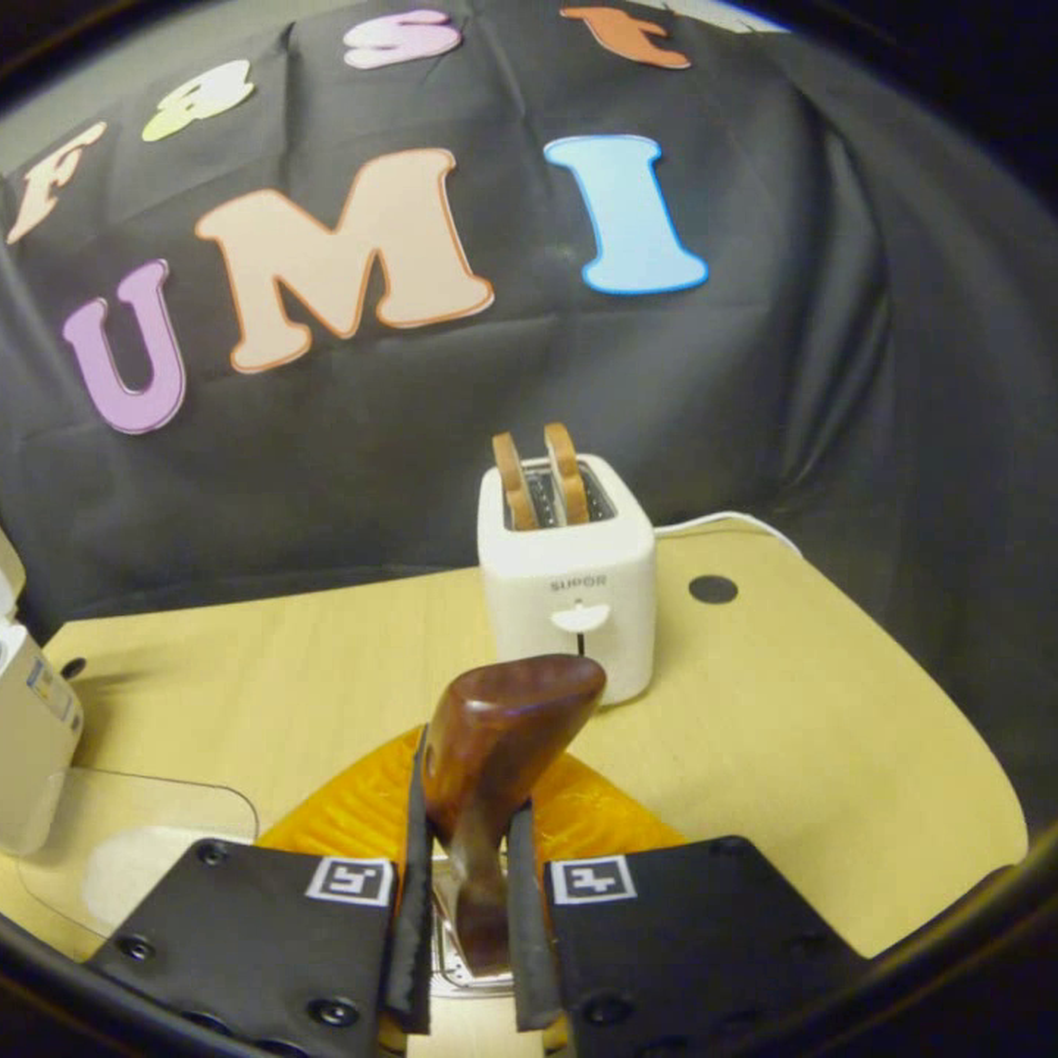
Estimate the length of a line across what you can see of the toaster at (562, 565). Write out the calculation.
Physical span ≈ 11.6 cm
Endpoints: (479, 565), (656, 565)
Span in pixels = 656 − 479 = 177 px
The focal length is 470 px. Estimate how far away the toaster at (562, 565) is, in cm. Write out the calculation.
Distance from the camera = focal length × physical span ÷ span in pixels = 470 × 11.6 ÷ 177 = 30.8 cm
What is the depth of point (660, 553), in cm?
54.0
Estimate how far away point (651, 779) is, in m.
0.278
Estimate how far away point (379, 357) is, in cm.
56.3
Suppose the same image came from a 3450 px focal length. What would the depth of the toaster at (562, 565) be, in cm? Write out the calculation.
Distance from the camera = focal length × physical span ÷ span in pixels = 3450 × 11.6 ÷ 177 = 226.1 cm
